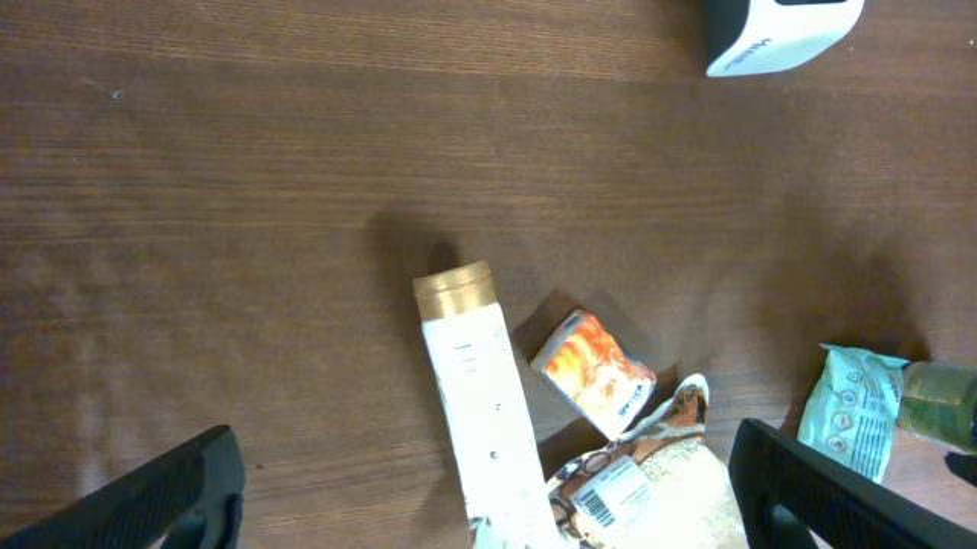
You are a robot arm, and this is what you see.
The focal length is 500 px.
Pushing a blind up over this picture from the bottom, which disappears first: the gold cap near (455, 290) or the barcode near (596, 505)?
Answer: The barcode.
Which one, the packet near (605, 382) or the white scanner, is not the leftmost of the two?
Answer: The white scanner.
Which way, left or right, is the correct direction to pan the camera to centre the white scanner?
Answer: Right.
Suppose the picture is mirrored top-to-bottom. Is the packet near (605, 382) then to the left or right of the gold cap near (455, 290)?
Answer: Right.
